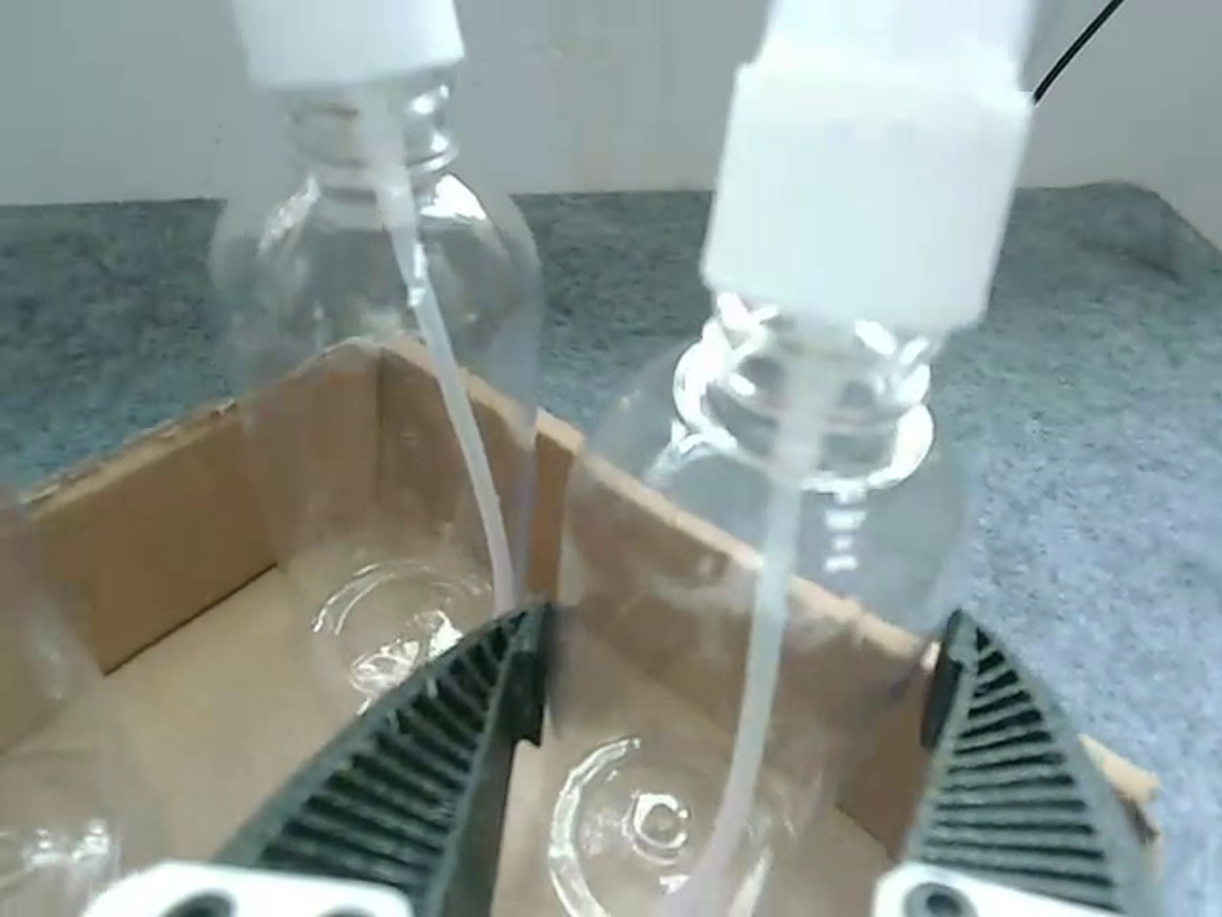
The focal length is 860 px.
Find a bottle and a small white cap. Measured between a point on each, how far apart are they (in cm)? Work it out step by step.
Bottle: at (379, 281), depth ≈ 10.5 cm
Small white cap: at (302, 42), depth ≈ 8.8 cm
Offset in the image plane ≈ 2.1 cm
Depth offset = 10.5 - 8.8 = 1.7 cm
Straight-line distance = sqrt(offset in the image plane^2 + depth offset^2) = sqrt(2.1^2 + 1.7^2) = 2.7 cm
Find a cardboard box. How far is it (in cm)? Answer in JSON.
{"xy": [149, 530], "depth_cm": 14.6}
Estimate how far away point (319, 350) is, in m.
0.108
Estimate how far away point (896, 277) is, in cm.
6.5
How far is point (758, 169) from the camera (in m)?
0.065
